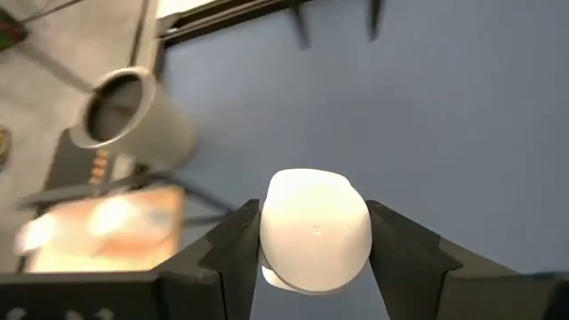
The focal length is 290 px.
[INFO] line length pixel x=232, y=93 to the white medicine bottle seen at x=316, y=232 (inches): 18.8
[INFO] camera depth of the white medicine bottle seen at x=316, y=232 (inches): 3.5
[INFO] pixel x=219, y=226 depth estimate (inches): 3.2
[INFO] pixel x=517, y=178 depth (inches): 13.1
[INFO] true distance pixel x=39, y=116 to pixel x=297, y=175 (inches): 114.7
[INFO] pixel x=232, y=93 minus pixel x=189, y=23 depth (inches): -4.1
